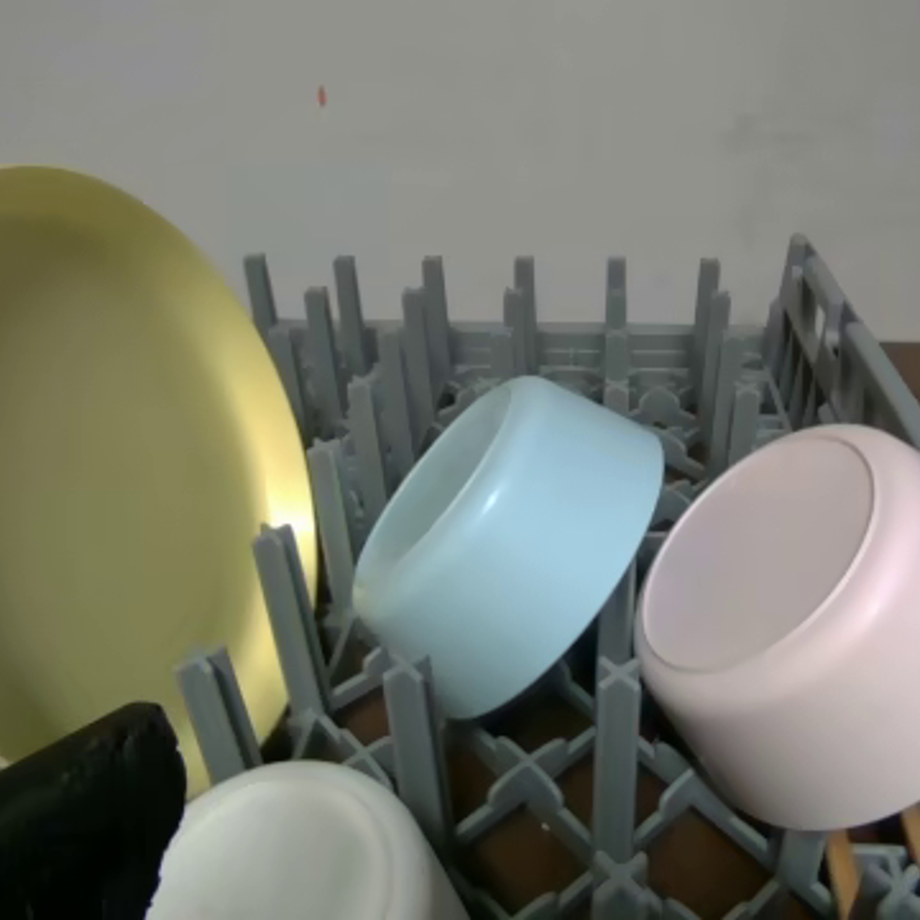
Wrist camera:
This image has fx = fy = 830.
- How far would my fingertips travel in a straight line to get to the white bowl at (844, 614)?
[A] 11.9cm
[B] 5.9cm
- A
